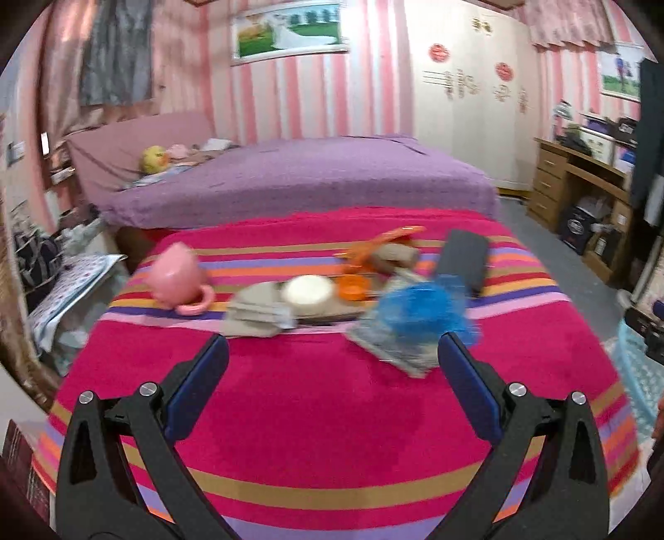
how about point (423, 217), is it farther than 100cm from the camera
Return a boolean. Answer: false
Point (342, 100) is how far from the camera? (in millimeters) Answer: 2409
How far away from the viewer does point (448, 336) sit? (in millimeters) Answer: 100
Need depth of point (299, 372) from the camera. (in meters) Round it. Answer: 0.23
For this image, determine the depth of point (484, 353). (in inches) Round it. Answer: 9
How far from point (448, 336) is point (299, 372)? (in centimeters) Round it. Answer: 16
